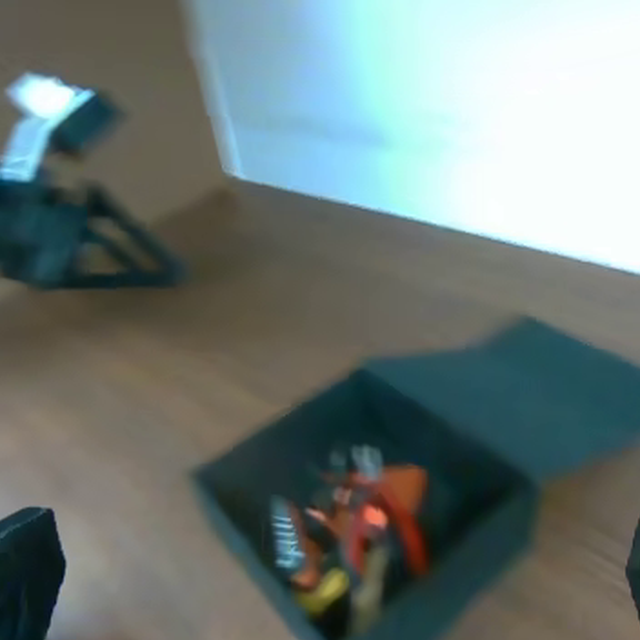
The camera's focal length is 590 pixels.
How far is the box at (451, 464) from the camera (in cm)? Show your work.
Physical span ≈ 20.0 cm
Endpoints: (383, 359), (513, 561)
Span in pixels = √((513 - 383)² + (561 - 359)²) = 240 px
Depth = focal length × physical span / span in pixels = 590 × 20.0 / 240 = 49.2 cm
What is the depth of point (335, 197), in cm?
105.7
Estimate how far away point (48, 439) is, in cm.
65.3
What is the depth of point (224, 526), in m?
0.470
